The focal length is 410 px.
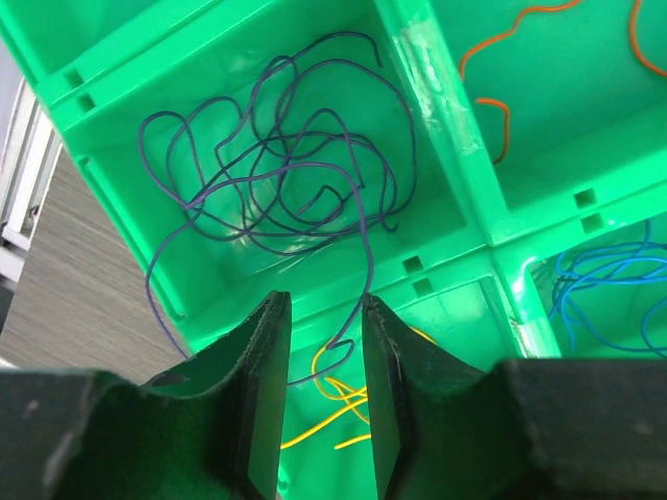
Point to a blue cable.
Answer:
(606, 281)

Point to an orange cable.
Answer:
[507,120]

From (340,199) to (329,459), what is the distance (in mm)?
161

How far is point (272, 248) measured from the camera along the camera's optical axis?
24.6 cm

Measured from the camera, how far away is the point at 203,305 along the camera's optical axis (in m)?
0.23

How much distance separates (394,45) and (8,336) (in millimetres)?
336

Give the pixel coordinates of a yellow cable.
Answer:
(343, 395)

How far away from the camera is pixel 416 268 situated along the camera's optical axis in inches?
6.27

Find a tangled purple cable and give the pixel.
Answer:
(282, 167)

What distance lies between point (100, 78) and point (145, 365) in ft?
0.67

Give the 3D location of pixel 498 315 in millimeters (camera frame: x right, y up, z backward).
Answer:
(84, -32, -209)

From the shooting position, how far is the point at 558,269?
21.4 centimetres

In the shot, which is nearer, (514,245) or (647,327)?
(514,245)

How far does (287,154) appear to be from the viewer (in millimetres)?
225

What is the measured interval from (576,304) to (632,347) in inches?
1.41

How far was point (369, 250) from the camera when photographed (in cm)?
17.1

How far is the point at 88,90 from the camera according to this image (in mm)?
155

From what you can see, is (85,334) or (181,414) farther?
(85,334)

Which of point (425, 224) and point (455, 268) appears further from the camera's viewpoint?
point (425, 224)

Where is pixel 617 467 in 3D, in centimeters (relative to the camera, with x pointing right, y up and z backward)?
(2.1, -1.6, -3.0)

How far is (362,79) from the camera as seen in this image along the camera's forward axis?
211 millimetres
